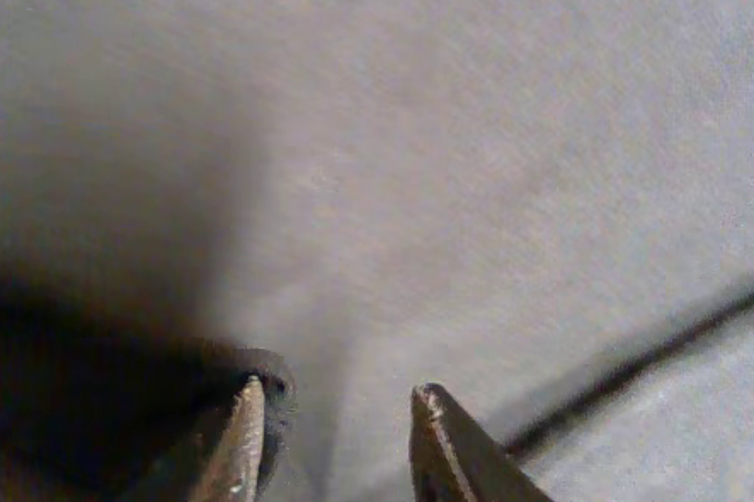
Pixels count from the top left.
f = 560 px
Question: If the end effector should aim straight at the fabric at (412,140), what in-plane move is needed, in mm? Use a full sentence.
Answer: For the TCP to aim directly at the fabric at (412,140), the required in-plane correction is 19mm to the right and 25mm up.

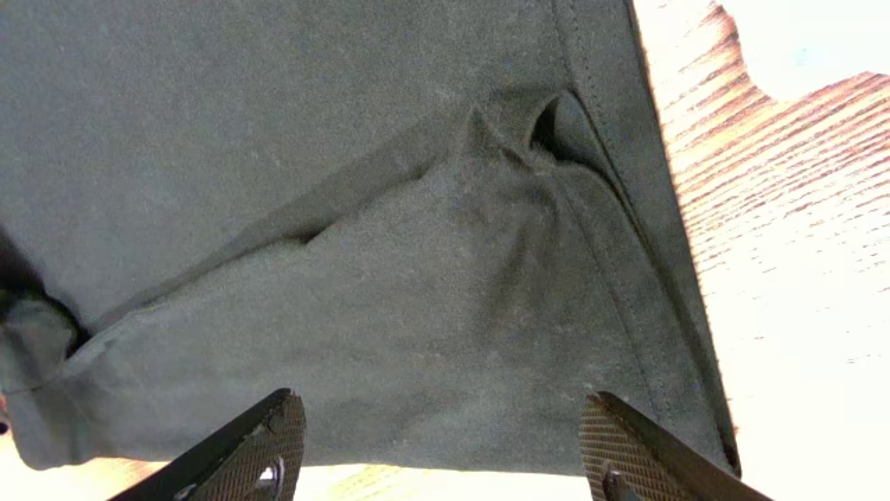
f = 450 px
Question: If the end effector should aim straight at the fabric at (338,202), what in-plane move is needed, in mm? Use a full sentence.
Answer: For the TCP to aim directly at the fabric at (338,202), the required in-plane correction is 42mm to the left and 12mm up.

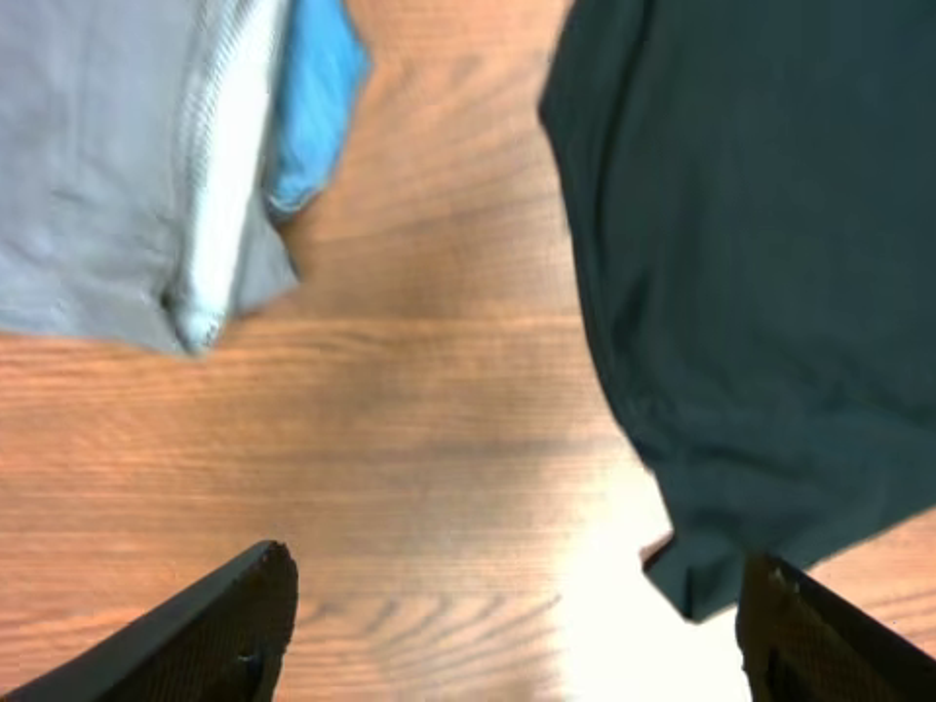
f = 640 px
Question: If the end effector should aim straight at the fabric at (43,84), what in-plane move is needed, in mm? Use a full sentence.
Answer: For the TCP to aim directly at the fabric at (43,84), the required in-plane correction is 169mm to the left and 60mm up.

